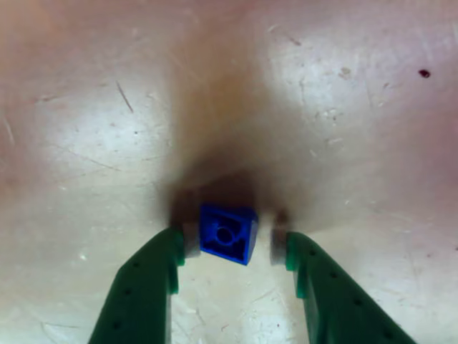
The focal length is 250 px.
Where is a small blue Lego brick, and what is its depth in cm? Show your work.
Pixel: (227, 229)
Endpoints: (226, 258), (229, 209)
Size in the image = √((229 − 226)² + (258 − 209)²) = 49 px
Real size ≈ 2.4 cm
Distance = focal length × real size / size in the image = 250 × 2.4 / 49 = 12.2 cm
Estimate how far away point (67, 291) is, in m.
0.147
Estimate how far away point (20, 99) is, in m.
0.105
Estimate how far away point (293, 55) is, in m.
0.097
